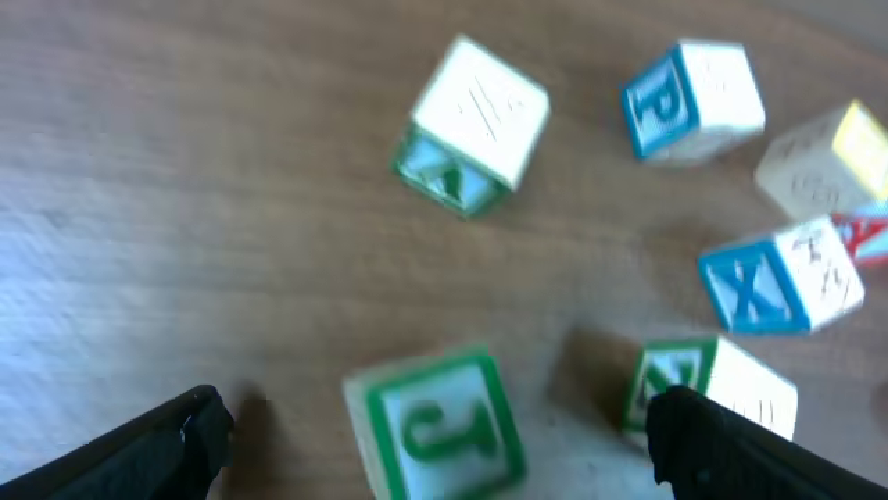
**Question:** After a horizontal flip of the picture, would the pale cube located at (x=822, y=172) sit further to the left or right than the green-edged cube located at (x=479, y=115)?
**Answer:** left

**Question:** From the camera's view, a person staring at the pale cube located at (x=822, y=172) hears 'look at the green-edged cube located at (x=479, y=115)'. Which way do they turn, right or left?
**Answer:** left

